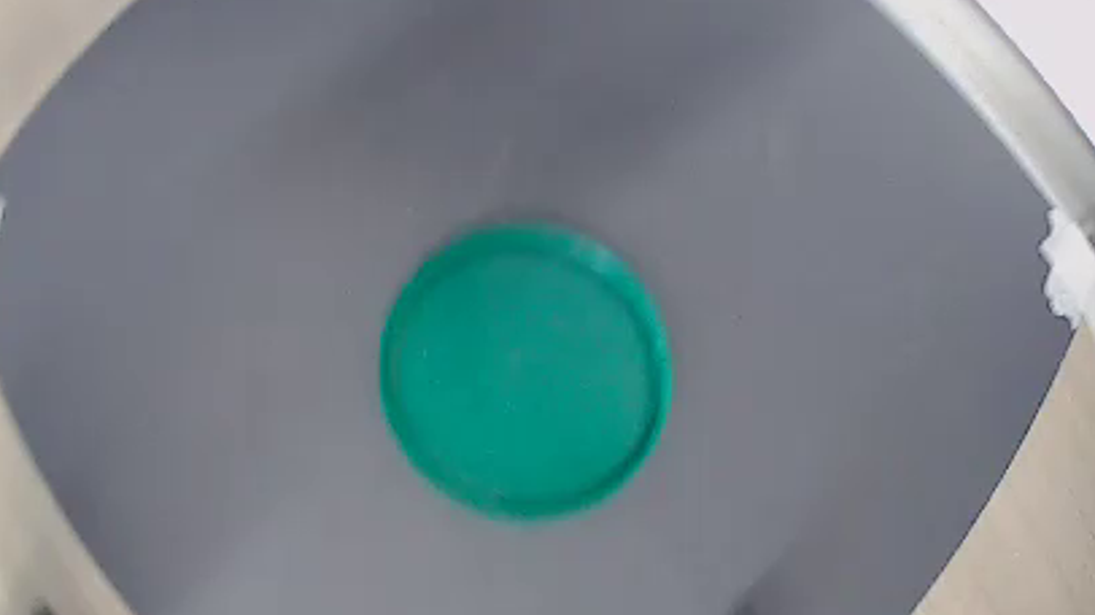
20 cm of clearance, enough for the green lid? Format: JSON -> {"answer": true}
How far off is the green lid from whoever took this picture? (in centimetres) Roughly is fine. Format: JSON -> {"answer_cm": 22}
